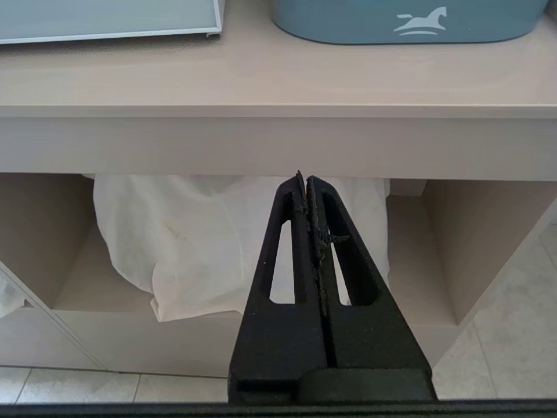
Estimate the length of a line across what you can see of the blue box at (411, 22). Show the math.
True size ≈ 29.9 cm
Edge pixels: (275, 22), (536, 22)
Apparent size = 536 − 275 = 261 px
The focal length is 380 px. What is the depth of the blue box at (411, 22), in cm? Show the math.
Depth = focal length × true size / apparent size = 380 × 29.9 / 261 = 43.5 cm
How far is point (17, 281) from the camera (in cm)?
67.9
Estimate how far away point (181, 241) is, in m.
0.68
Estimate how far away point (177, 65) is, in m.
0.42
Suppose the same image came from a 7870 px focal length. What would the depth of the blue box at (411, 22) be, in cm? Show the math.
Depth = focal length × true size / apparent size = 7870 × 29.9 / 261 = 901.6 cm
